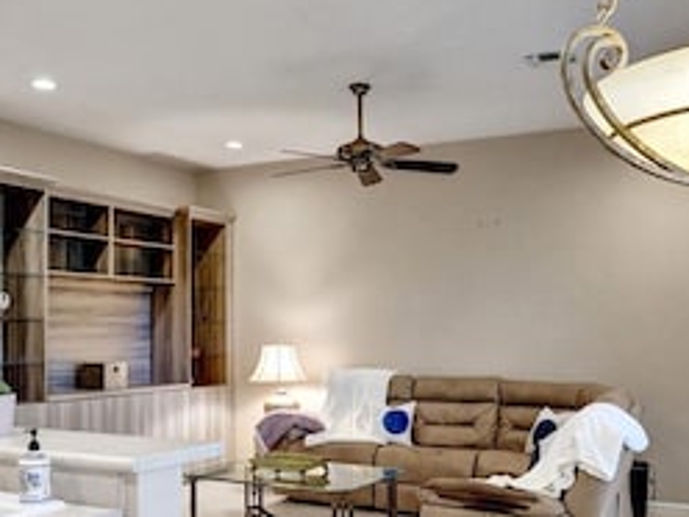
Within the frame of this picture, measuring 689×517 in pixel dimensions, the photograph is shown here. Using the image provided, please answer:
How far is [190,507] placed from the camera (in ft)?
18.0

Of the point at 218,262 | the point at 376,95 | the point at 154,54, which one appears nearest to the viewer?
the point at 154,54

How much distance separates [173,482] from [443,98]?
3.74m

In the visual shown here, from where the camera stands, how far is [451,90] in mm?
5227

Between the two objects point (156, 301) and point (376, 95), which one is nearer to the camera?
point (376, 95)

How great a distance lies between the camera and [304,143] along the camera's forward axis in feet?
21.9

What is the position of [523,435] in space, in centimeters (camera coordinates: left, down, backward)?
(-131, 130, -583)

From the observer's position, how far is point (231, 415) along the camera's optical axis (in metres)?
7.53

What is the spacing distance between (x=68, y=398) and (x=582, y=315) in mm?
3905

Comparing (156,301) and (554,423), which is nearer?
(554,423)

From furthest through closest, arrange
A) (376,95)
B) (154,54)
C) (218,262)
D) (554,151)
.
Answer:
(218,262) > (554,151) > (376,95) > (154,54)

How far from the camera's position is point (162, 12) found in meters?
3.89

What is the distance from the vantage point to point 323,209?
7.28 meters

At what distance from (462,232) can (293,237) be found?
1.62m

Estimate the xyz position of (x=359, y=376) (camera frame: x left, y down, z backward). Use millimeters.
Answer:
(-128, 981, -6593)

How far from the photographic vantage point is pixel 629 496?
5.13 m

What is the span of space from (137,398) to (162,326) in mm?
888

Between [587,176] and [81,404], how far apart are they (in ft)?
13.7

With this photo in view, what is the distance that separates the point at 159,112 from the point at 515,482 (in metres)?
3.50

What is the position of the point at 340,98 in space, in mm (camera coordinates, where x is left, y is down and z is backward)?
(25, -1041, -5389)

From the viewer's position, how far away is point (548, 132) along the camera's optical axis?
20.8ft

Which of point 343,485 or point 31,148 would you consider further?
point 31,148

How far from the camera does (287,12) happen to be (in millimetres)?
3894
